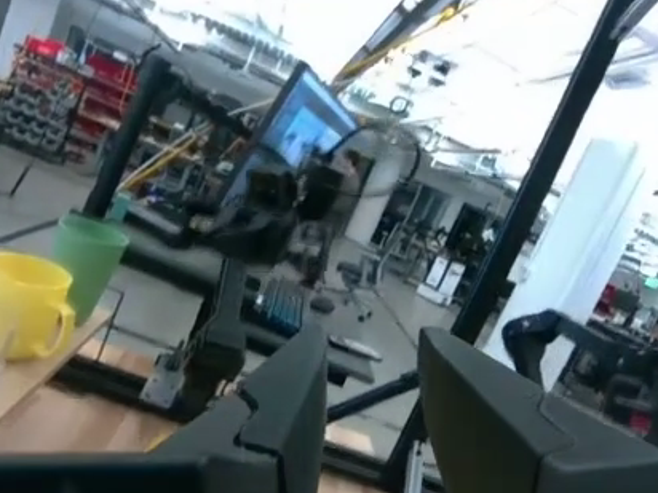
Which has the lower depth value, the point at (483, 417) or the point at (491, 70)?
The point at (483, 417).
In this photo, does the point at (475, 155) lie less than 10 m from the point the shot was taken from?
Yep.
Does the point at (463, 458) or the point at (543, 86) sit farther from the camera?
The point at (543, 86).
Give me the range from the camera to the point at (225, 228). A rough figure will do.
0.5 m.
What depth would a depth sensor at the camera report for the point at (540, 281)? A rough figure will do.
3.9 m.
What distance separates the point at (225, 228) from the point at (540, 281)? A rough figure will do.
3.8 m.
